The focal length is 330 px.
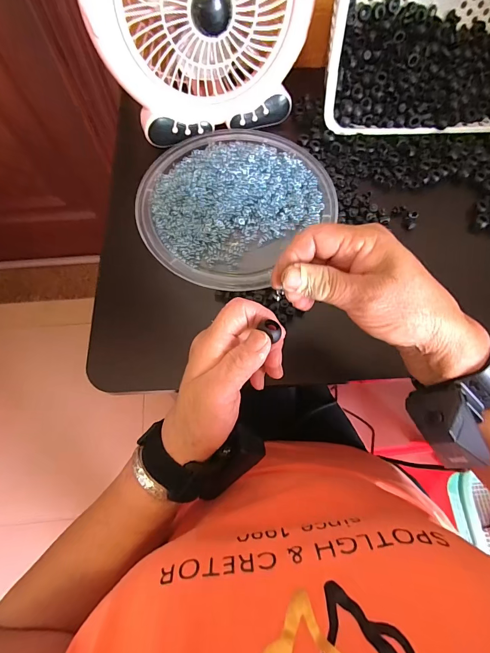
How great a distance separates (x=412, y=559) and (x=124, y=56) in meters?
0.512

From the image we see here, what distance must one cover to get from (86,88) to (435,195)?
0.559m

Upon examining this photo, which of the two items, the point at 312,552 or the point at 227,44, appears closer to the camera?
the point at 312,552

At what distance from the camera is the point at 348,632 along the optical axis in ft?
0.505

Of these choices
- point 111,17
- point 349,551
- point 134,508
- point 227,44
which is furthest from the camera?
point 227,44

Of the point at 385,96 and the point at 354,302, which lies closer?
the point at 354,302

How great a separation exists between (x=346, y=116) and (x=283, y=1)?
0.466 feet

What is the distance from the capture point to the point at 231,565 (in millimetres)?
195

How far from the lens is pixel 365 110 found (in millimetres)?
435

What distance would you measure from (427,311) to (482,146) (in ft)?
1.303

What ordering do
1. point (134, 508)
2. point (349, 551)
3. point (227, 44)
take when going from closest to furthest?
1. point (349, 551)
2. point (134, 508)
3. point (227, 44)

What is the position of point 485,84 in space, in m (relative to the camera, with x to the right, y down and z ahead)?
(0.336, -0.339, 0.465)

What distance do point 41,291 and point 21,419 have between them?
465 millimetres

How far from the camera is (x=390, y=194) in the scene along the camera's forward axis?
0.457 m

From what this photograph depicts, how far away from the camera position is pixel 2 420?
3.571 ft

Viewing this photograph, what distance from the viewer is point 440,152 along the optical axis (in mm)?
448

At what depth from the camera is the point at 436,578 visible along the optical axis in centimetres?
17.5

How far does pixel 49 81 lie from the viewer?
0.783 meters

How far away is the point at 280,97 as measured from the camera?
45.0 centimetres

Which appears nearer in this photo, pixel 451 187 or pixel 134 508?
pixel 134 508

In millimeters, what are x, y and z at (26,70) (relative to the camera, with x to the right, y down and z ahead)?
(-482, -566, 736)

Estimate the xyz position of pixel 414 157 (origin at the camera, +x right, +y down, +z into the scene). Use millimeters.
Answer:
(228, -227, 445)

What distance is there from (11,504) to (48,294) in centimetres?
74.1
